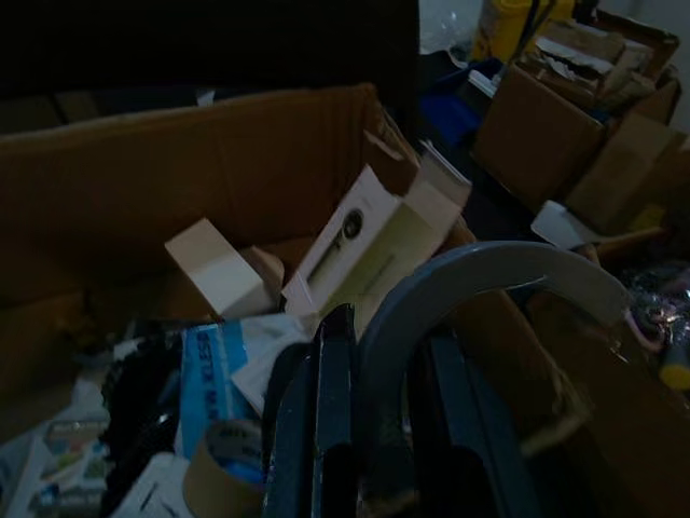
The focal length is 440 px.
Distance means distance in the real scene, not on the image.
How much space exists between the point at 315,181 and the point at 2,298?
0.295 meters

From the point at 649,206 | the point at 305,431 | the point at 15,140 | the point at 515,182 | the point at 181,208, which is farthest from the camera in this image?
the point at 515,182

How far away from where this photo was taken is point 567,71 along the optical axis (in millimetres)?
859

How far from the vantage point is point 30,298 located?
394 mm

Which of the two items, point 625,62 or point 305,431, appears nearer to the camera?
point 305,431

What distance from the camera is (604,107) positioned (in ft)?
2.771

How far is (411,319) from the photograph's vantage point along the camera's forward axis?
0.268 ft

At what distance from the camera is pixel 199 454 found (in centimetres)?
26.7

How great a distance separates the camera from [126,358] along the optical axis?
0.307m

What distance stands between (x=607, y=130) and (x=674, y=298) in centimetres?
49.5

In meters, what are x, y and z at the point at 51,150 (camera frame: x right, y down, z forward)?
(-0.210, -0.073, 0.310)

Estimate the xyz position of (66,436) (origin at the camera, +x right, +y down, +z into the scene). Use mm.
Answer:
(-201, 132, 313)

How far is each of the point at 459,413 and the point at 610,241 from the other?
0.596 metres

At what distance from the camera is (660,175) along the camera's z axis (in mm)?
753

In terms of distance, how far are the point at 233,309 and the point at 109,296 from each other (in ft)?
0.473

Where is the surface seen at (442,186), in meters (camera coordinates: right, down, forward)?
(0.059, -0.041, 0.270)

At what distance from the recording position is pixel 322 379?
7.5cm

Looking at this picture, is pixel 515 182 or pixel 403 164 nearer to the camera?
pixel 403 164

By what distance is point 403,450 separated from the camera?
82 millimetres

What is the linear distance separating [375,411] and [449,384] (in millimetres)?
16

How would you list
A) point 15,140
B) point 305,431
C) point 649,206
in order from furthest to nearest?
point 649,206 → point 15,140 → point 305,431

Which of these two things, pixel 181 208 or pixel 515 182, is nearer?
pixel 181 208

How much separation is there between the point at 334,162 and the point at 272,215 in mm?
79
